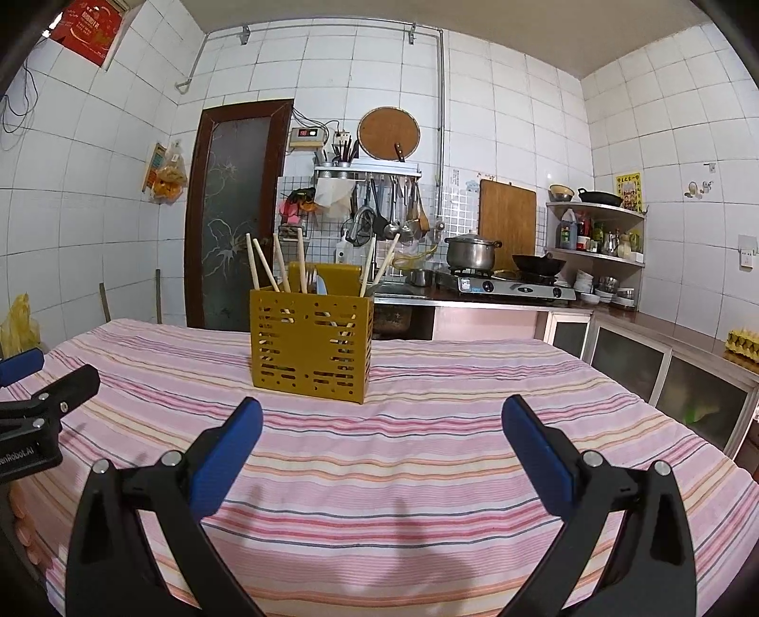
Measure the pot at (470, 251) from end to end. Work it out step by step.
Actual size ≈ 23.5 cm
Edges: (447, 249), (495, 252)
Apparent size = √((495 - 447)² + (252 - 249)²) = 48 px
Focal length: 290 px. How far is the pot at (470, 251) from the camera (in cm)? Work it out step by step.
Distance = focal length × actual size / apparent size = 290 × 23.5 / 48 = 142.0 cm
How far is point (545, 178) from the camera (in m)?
1.67
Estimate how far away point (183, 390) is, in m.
0.31
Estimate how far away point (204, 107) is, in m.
1.34
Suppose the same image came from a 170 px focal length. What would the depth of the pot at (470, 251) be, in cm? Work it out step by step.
Distance = focal length × actual size / apparent size = 170 × 23.5 / 48 = 83.2 cm
